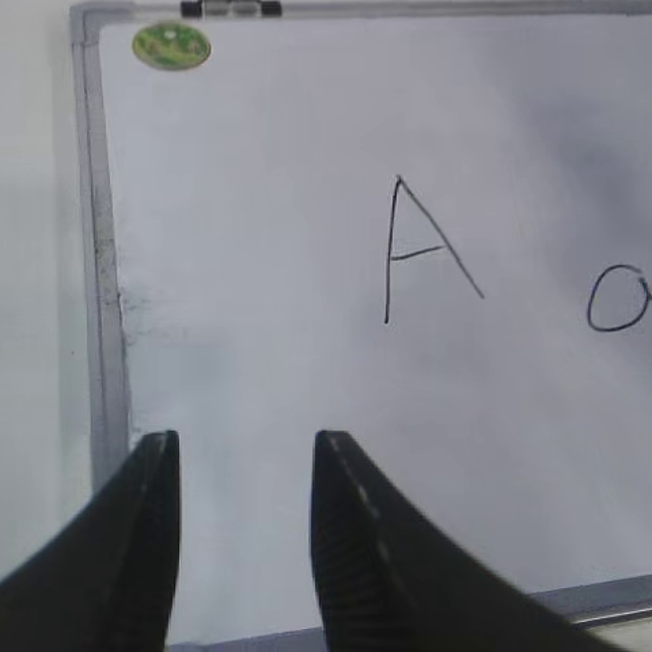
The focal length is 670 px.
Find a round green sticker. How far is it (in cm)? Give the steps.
Location: (167, 46)
Endpoints: (133, 46), (209, 46)
Size in pixels = 209 - 133 = 76 px
Actual size ~ 5.4 cm
Depth = focal length * actual size / size in pixels = 670 * 5.4 / 76 = 47.6 cm
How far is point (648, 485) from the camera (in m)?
0.330
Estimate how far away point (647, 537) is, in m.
0.316
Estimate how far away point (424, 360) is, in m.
0.355
